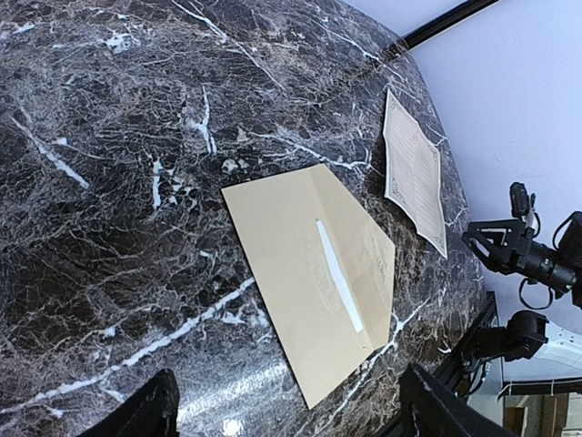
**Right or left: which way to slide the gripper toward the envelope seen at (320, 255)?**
right

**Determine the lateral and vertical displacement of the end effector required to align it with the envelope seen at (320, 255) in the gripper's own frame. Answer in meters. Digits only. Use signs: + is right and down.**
0.033, 0.069

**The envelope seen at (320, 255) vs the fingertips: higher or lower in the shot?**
higher

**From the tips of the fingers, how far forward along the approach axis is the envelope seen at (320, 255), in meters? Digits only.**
0.202

